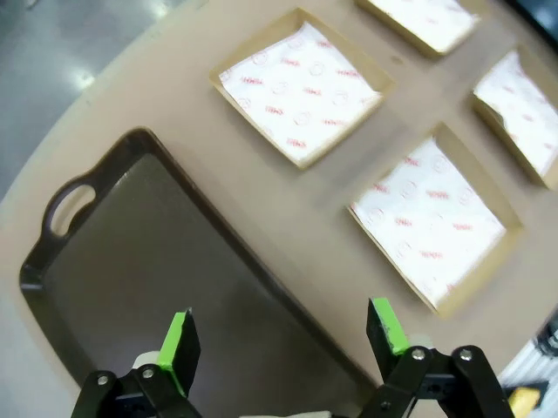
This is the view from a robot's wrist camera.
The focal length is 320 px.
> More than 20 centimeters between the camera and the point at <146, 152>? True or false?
True.
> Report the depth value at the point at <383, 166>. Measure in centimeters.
Looks like 30.3 centimeters.
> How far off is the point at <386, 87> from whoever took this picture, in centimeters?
About 29.9 centimeters from the camera.
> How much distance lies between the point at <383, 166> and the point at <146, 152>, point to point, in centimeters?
Straight line: 25.5 centimeters.
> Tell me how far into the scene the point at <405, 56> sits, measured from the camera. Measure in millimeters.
About 310 millimeters from the camera.
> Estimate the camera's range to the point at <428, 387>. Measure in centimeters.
It's 8.7 centimeters away.
